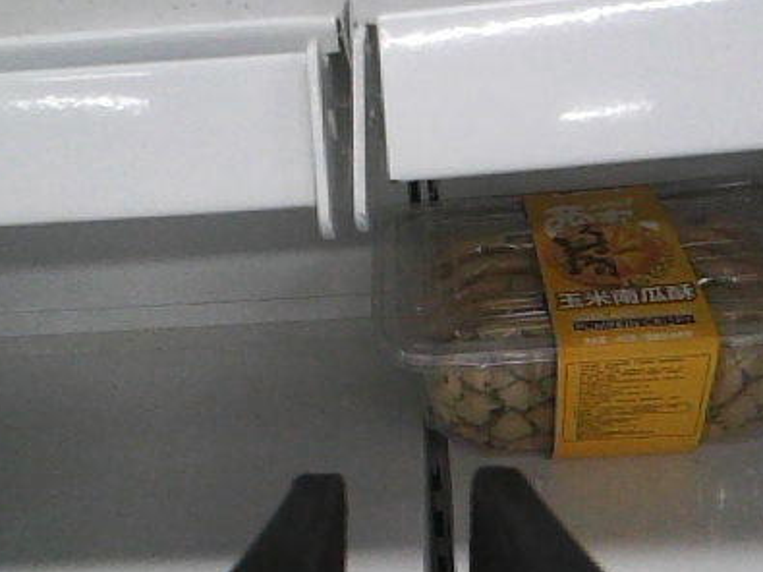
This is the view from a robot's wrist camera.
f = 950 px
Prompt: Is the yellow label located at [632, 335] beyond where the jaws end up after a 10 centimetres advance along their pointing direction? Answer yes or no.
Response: yes

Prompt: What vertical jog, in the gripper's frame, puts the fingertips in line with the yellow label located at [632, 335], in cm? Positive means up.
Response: -10.0

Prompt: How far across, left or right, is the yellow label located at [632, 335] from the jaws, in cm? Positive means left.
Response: -10.8

